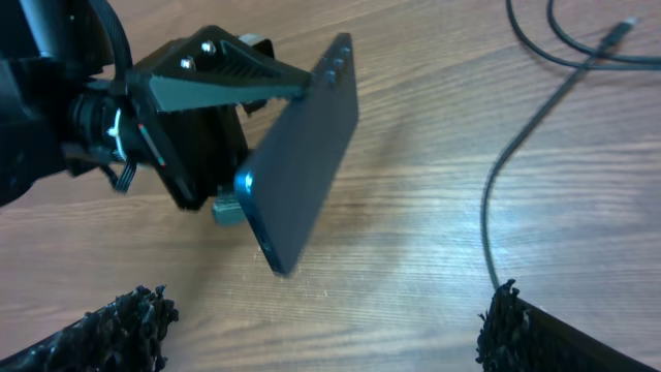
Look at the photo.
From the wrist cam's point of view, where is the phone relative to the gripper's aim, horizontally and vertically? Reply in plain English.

2.1 cm to the left and 0.8 cm up.

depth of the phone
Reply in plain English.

Approximately 16.2 cm.

